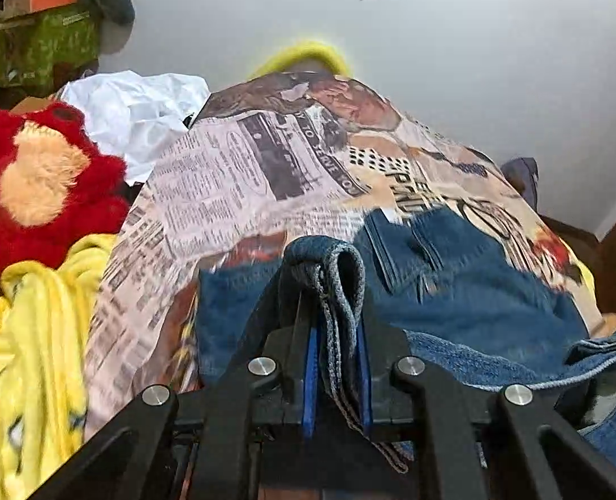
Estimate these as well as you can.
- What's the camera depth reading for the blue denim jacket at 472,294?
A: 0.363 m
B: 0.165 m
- A
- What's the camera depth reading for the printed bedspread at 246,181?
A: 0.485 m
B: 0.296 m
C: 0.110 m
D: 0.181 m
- A
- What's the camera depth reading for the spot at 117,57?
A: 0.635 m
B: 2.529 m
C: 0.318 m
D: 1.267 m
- D
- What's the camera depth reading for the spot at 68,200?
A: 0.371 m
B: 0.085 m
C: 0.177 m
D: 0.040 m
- A
